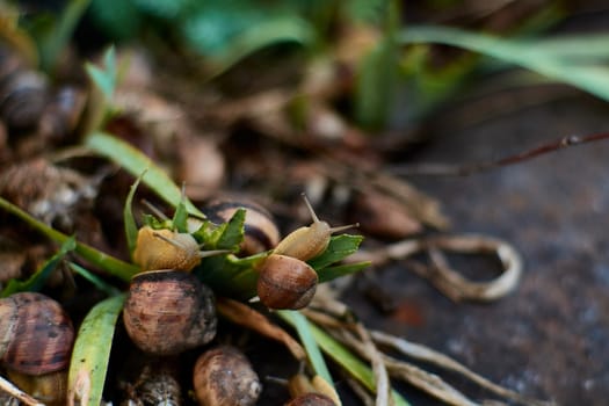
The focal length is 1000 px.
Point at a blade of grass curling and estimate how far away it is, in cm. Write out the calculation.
Pixel: (138, 167)
Edge pixels: (91, 133), (204, 216)
Size in the image = √((204 − 91)² + (216 − 133)²) = 140 px
True size ≈ 5.0 cm
Depth = focal length × true size ÷ size in the image = 1000 × 5.0 ÷ 140 = 35.7 cm
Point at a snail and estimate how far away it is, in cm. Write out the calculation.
Pixel: (294, 267)
Edge pixels: (269, 307), (320, 220)
Size in the image = √((320 − 269)² + (307 − 220)²) = 101 px
True size ≈ 2.9 cm
Depth = focal length × true size ÷ size in the image = 1000 × 2.9 ÷ 101 = 28.7 cm
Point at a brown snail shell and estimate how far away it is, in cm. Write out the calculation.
Pixel: (169, 312)
Edge pixels: (125, 304), (216, 320)
Size in the image = √((216 − 125)² + (320 − 304)²) = 92 px
True size ≈ 2.7 cm
Depth = focal length × true size ÷ size in the image = 1000 × 2.7 ÷ 92 = 29.3 cm
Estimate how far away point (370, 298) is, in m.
0.366
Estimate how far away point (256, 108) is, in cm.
45.5
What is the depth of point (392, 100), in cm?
46.3
